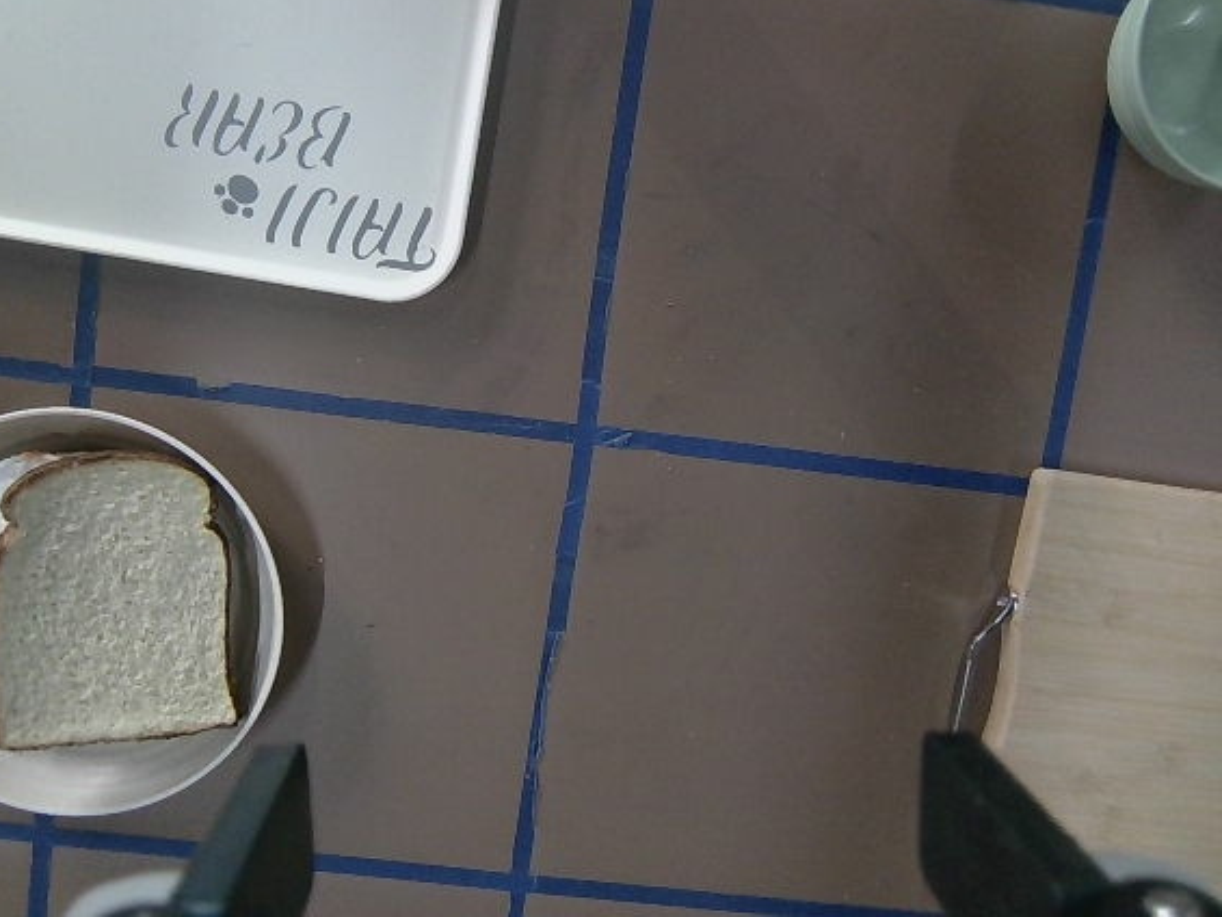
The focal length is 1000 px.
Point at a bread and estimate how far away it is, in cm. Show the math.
Pixel: (109, 554)
Edges: (98, 452), (114, 740)
Span in pixels = √((114 − 98)² + (740 − 452)²) = 288 px
Actual span ≈ 13.7 cm
Depth = focal length × actual span ÷ span in pixels = 1000 × 13.7 ÷ 288 = 47.6 cm
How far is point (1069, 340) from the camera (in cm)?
49.8
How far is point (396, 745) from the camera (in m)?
0.51
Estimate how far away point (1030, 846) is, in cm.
11.4
